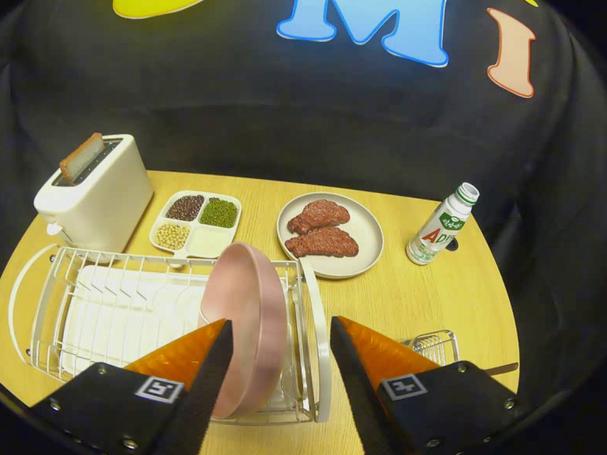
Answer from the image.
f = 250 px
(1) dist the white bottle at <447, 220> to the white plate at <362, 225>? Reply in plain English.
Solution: Somewhere around 0.184m.
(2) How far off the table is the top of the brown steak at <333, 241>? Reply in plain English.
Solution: It reaches 0.025m.
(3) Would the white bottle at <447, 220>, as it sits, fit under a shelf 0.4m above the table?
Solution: Yes
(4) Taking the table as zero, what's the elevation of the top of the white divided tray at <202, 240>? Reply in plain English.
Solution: It reaches 0.021m.
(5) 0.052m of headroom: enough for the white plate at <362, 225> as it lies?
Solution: Yes
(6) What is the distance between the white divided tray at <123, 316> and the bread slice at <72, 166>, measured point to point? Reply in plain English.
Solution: Somewhere around 0.298m.
